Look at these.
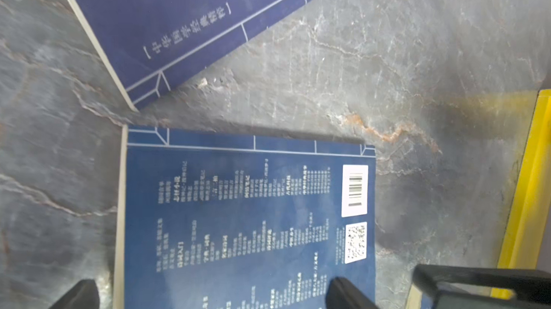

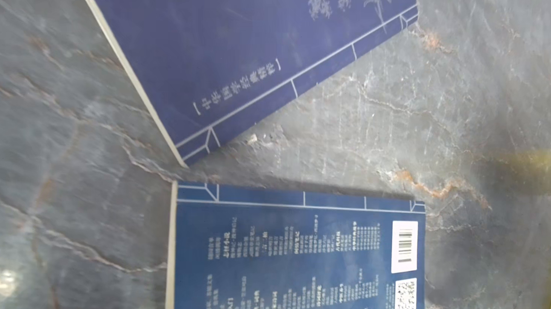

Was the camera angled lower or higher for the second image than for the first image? Higher
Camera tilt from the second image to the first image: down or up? Down
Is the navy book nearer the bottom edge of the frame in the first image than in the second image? No
